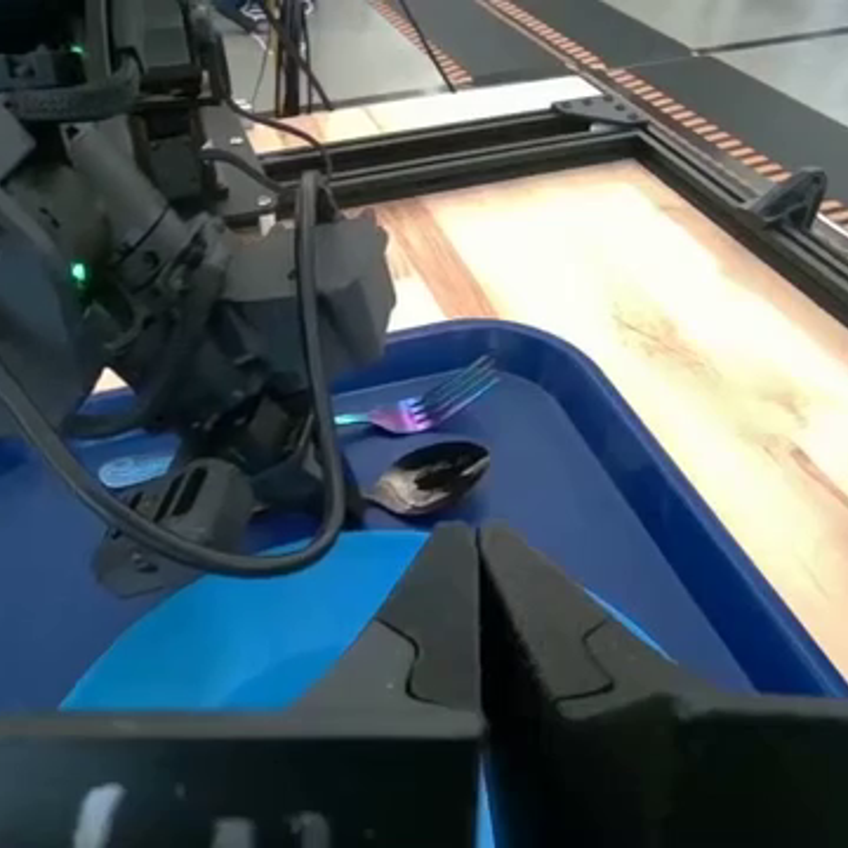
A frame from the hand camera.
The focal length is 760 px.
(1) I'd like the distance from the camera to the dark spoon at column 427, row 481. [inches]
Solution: Maybe 14.5 in.
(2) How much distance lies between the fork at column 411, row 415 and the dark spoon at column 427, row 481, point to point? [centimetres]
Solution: The distance is about 5.1 cm.
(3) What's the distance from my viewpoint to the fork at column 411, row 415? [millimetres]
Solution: It's 406 mm away.
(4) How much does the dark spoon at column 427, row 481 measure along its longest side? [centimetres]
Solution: Estimated 5.9 cm.
